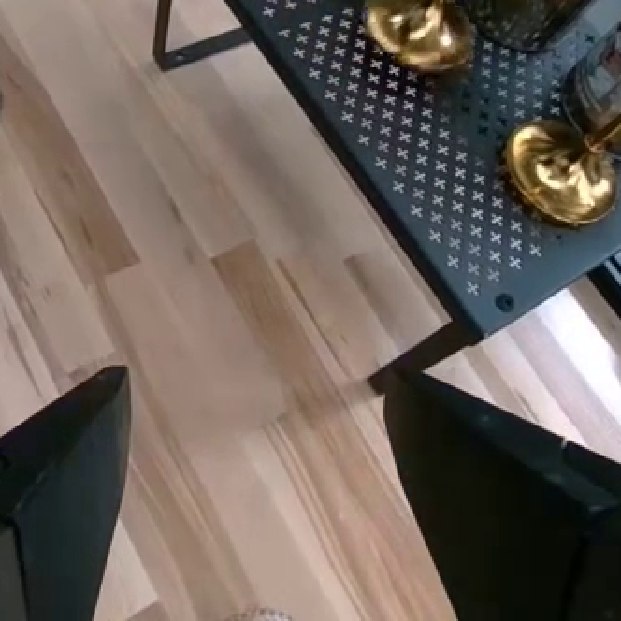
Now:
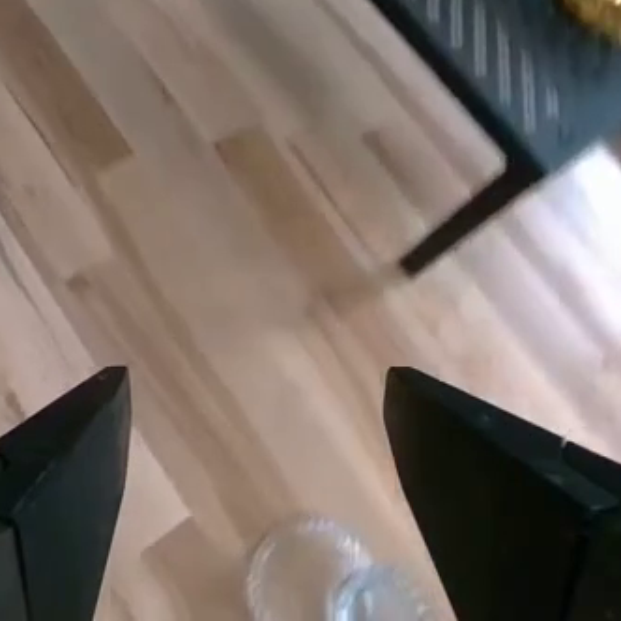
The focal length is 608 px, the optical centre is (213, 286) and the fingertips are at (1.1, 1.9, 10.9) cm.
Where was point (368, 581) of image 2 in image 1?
out of view
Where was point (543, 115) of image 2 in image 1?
[485, 280]
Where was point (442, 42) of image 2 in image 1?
[400, 208]
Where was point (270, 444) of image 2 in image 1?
[236, 540]
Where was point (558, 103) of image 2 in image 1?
[499, 271]
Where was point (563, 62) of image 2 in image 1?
[507, 235]
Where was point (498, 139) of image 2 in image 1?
[442, 299]
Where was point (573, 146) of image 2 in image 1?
[516, 308]
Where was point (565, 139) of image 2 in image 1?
[506, 304]
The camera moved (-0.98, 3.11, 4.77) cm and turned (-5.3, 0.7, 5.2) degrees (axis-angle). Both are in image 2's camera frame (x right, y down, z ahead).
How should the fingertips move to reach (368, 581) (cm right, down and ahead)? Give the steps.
In image 1: out of view, so can't triangulate
Estimated depth ≈ 24.0 cm
Right of the camera = (x − centre x) × depth / focal length = (368 − 213) × 24.0 / 608 = 6.1 cm
Down from the camera = (y − centre y) × depth / focal length = (581 − 286) × 24.0 / 608 = 11.6 cm
Offset = (right, down, depth) − fingertips = (6.1, 11.6, 24.0) − (1.1, 1.9, 10.9) = (5.0, 9.7, 13.1) cm
Between the fingers? no
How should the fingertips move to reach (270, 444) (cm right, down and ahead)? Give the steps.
In image 1: (236, 540)
Lens distortion: small
Corrected for the turn = (236, 540) rotated by (5.3, -0.7, -5.2) degrees = (248, 474)
Parallax in y = 474 − 444 = 30 px
Pixels from centre = 474 − 286 = 188 px
Depth = (focal length × move down − pixels from centre × move ahead) / parallax = (608 × 3.11 − 188 × 4.77) / 30 = (1890.88 − 896.76) / 30 = 994.12 / 30 = 33.1 cm
Right of the camera = (x − centre x) × depth / focal length = (270 − 213) × 33.1 / 608 = 3.1 cm
Down from the camera = (y − centre y) × depth / focal length = (444 − 286) × 33.1 / 608 = 8.6 cm
Offset = (right, down, depth) − fingertips = (3.1, 8.6, 33.1) − (1.1, 1.9, 10.9) = (2.0, 6.7, 22.2) cm
Between the fingers? no
